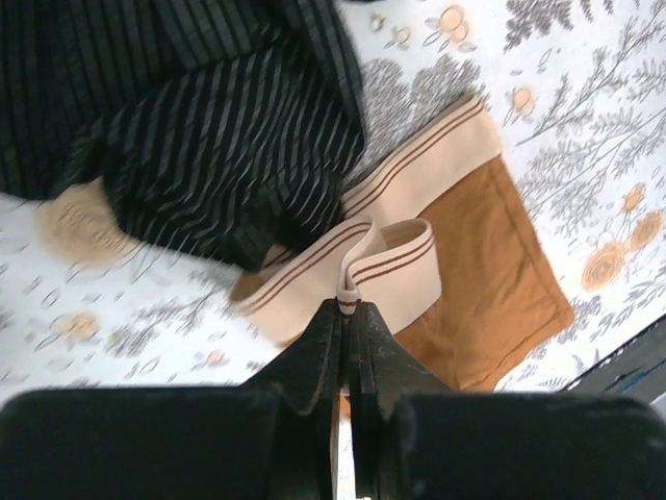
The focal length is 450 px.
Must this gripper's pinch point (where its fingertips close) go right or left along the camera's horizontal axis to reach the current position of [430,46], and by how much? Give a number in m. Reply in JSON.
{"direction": "right", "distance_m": 0.038}

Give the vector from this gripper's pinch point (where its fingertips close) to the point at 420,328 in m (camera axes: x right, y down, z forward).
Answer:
(0.048, 0.028, 0.125)

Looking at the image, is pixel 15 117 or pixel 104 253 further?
pixel 104 253

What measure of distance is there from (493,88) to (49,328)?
23.9 cm

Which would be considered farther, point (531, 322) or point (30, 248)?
point (531, 322)

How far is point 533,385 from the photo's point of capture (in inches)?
14.21

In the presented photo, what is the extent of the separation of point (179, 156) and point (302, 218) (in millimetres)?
56

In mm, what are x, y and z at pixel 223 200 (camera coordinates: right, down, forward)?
(-38, -17, 157)

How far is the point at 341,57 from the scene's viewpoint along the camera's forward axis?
0.154 m

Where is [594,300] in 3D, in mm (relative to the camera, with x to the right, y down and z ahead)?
(204, 39, 334)

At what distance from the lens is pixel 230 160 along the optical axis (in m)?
0.153

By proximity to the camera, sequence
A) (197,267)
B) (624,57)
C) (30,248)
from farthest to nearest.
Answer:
(624,57) → (197,267) → (30,248)

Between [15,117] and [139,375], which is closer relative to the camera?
[15,117]

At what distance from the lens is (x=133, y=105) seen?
14.0cm

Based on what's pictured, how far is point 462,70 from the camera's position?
0.692ft

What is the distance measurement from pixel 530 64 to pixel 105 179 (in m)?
0.203

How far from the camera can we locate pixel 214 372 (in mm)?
247

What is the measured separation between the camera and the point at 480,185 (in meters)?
0.243

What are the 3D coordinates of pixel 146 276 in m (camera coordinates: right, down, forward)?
(-0.085, 0.012, 0.209)

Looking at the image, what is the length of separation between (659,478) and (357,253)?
139 mm

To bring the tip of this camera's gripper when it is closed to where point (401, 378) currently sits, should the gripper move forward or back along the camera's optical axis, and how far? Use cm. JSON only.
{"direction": "back", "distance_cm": 6.9}

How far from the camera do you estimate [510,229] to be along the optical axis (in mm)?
265

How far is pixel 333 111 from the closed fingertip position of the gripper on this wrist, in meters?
0.077

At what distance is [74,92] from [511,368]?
0.321 m

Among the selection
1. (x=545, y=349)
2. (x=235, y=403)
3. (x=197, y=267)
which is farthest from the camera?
(x=545, y=349)

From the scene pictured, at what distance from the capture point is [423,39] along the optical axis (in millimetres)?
198

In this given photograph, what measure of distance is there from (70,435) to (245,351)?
0.221 metres
